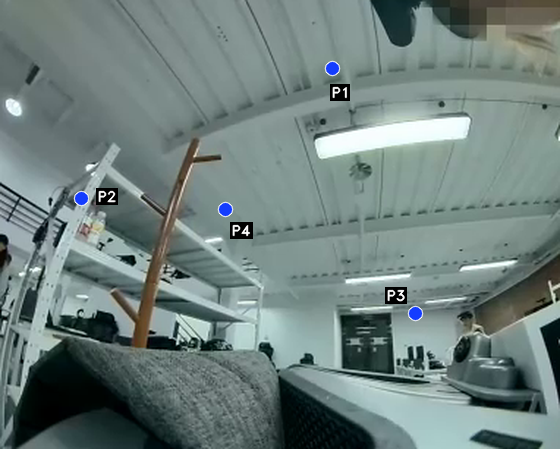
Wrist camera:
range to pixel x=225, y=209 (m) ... 2.56
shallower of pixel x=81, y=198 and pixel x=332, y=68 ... pixel x=81, y=198
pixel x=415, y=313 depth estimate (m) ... 4.26
